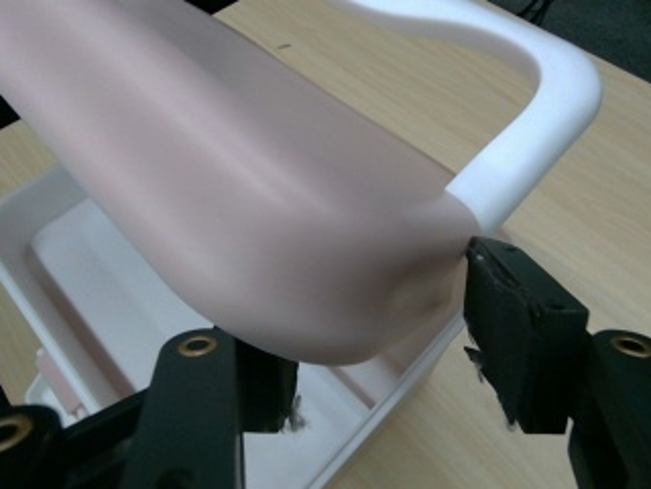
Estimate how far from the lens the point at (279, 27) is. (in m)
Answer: around 0.510 metres
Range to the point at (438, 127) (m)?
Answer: around 0.412 metres
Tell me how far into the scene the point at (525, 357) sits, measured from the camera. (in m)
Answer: around 0.072 metres
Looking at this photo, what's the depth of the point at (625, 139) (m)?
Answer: around 0.382 metres
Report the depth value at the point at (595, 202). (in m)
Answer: around 0.352 metres
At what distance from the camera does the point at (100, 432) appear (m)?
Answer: around 0.065 metres
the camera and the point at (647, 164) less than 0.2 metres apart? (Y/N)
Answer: N
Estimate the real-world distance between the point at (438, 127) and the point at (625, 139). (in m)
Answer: around 0.167 metres
